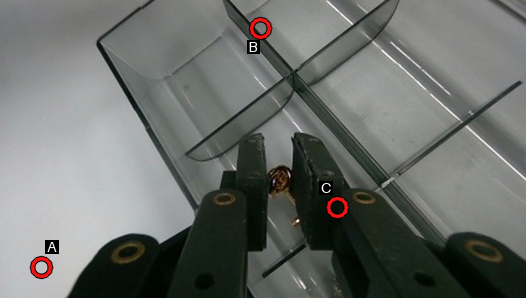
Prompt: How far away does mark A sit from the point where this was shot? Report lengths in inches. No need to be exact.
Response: 6 inches.

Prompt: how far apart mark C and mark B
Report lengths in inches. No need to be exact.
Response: 5 inches.

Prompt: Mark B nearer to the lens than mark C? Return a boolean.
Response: False

